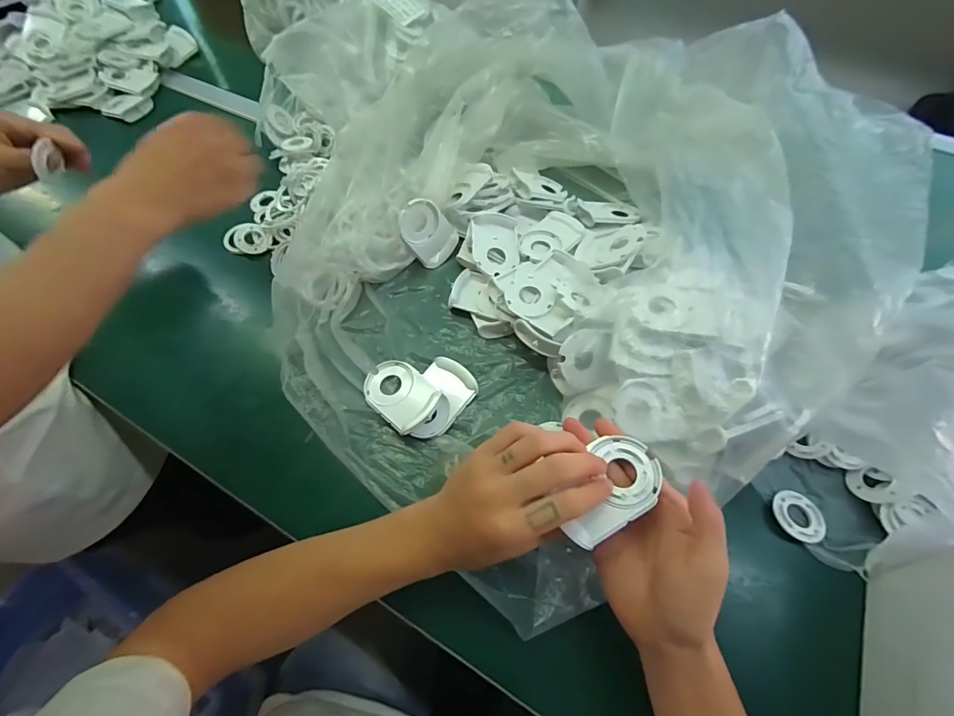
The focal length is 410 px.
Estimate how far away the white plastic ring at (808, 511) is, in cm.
36.5
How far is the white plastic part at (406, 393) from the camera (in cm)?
41.8
